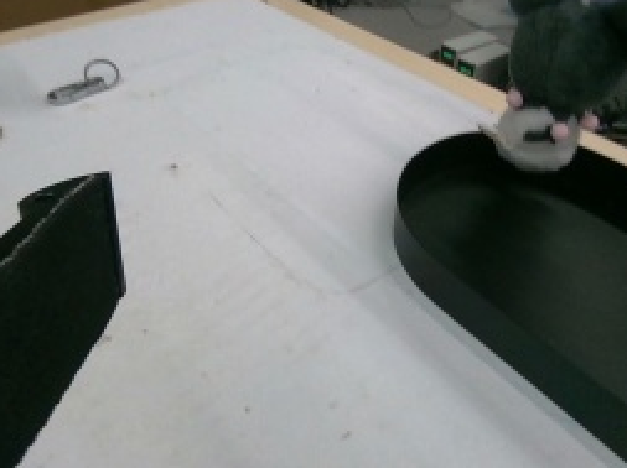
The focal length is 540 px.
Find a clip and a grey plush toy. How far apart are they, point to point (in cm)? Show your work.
Clip: pixel (92, 85), depth ~ 47.1 cm
Grey plush toy: pixel (588, 30), depth ~ 27.2 cm
Difference across the image ~ 33.4 cm
Depth difference = 47.1 - 27.2 = 19.9 cm
Straight-line distance = sqrt(difference across the image**2 + depth difference**2) = sqrt(33.4**2 + 19.9**2) = 38.9 cm
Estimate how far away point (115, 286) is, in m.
0.09
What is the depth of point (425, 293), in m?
0.29
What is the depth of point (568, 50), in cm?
27.6
